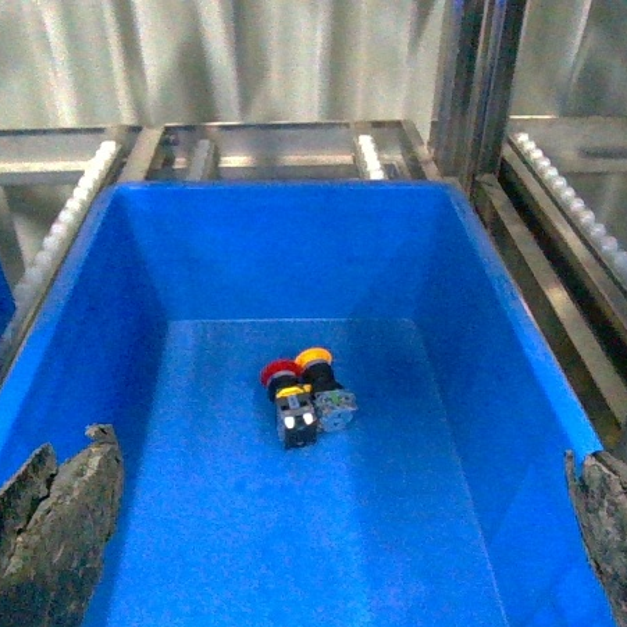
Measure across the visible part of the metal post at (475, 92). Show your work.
Physical size ≈ 10.7 cm
Opposite edges: (440, 87), (510, 97)
Size in the image = sqrt((510 - 440)^2 + (97 - 87)^2) = 71 px
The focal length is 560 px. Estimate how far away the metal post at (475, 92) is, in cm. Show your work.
Distance from the camera = focal length * physical size / size in the image = 560 * 10.7 / 71 = 84.4 cm
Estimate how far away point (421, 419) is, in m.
0.52
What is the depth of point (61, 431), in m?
0.38
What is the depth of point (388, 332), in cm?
62.9
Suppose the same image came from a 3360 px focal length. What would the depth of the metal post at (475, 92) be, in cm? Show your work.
Distance from the camera = focal length * physical size / size in the image = 3360 * 10.7 / 71 = 506.4 cm
